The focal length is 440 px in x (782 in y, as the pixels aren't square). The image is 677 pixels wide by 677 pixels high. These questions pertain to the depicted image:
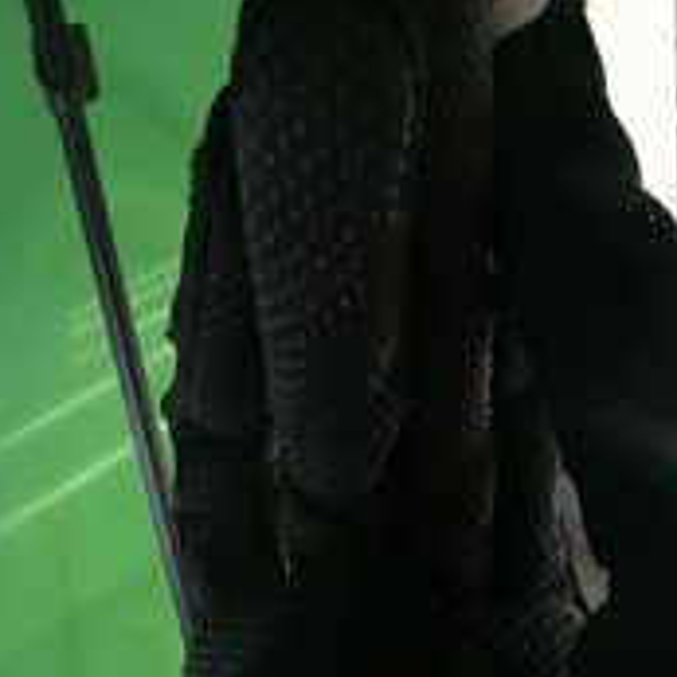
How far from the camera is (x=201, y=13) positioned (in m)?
1.063

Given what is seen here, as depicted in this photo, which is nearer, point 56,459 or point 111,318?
point 111,318

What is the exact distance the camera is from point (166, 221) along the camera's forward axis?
3.613 ft

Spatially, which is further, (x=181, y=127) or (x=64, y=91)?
(x=181, y=127)

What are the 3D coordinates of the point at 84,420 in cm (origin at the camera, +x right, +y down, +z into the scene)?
(-62.0, 11.3, 112.8)

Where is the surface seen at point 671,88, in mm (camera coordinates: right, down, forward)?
(2113, -896, 2626)

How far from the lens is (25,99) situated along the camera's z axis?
3.278ft

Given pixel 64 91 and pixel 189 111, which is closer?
pixel 64 91

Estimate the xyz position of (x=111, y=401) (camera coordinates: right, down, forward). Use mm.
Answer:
(-561, 88, 1141)

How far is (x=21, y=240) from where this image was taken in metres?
1.033

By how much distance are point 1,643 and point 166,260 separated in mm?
664

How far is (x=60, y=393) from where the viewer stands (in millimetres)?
1103

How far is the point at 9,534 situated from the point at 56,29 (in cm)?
104.9

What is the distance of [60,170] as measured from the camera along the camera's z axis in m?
1.037

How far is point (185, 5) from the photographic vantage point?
104.9 cm

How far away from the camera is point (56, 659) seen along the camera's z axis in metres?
1.190

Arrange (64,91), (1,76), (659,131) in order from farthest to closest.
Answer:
(659,131)
(1,76)
(64,91)

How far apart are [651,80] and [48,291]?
3102 millimetres

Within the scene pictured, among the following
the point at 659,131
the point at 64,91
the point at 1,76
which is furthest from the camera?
the point at 659,131

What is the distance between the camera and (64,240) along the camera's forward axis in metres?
1.060

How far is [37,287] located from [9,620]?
476mm

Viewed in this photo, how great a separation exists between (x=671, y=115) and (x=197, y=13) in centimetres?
295.6

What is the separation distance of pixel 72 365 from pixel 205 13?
1.869ft
